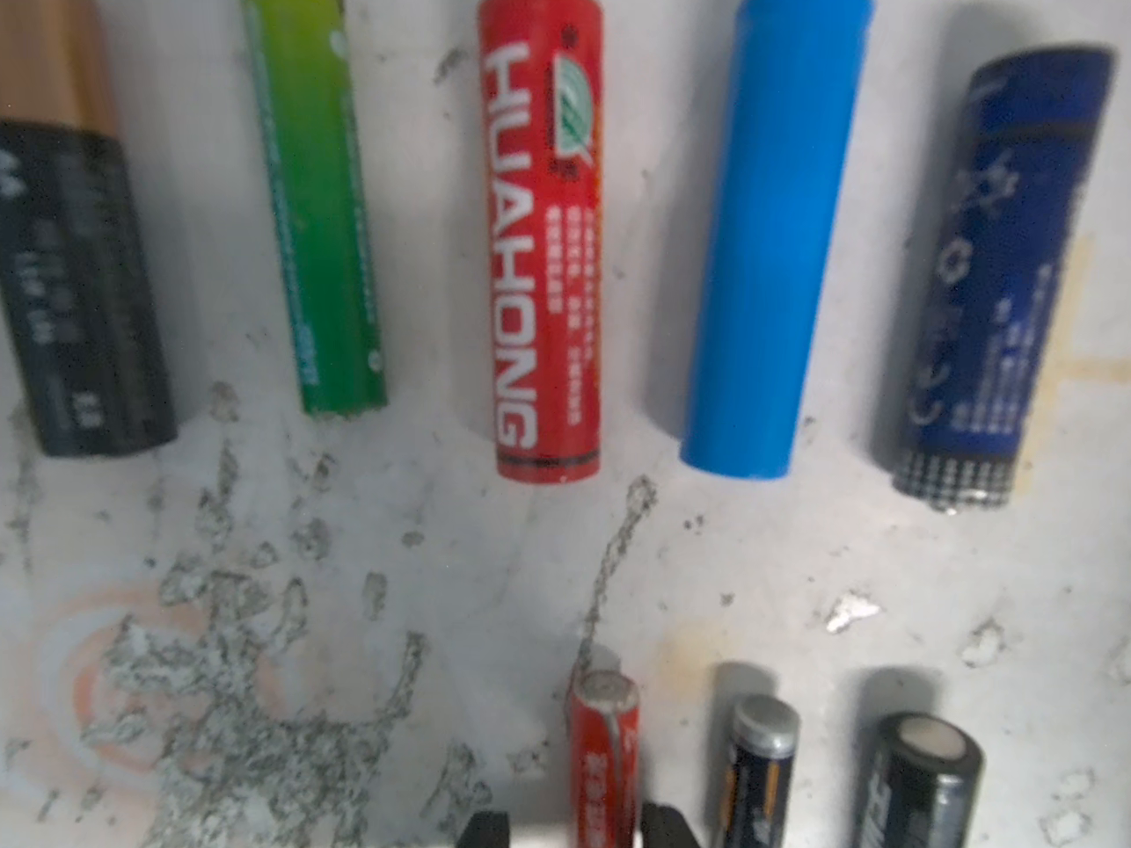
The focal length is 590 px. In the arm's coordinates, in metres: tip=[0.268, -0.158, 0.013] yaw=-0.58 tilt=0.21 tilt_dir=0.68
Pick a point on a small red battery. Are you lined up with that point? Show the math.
Small red battery: pixel (604, 832)
Where the gripper would land: (577, 810)
Offset right in the image ≈ 0.004 m
Offset up in the image ≈ 0.003 m
Image right, in the arm's axes = (cos(yaw), sin(yaw)) = (cos(-0.58), sin(-0.58)) = (0.836, -0.548)
Image up, in the arm's axes = (-sin(yaw), cos(yaw)) = (0.548, 0.836)
Move = offset right · image right + offset up · image up = 0.004 · (0.836, -0.548) + 0.003 · (0.548, 0.836) = (0.005, 0.000) m
Target = tip + move = (0.268, -0.158) + (0.005, 0.000) = (0.273, -0.158) m
Length of the move = √(0.005² + 0.000²) = 0.005 m
Lined up (within 0.02 m)? 0.005 < 0.02, so yes
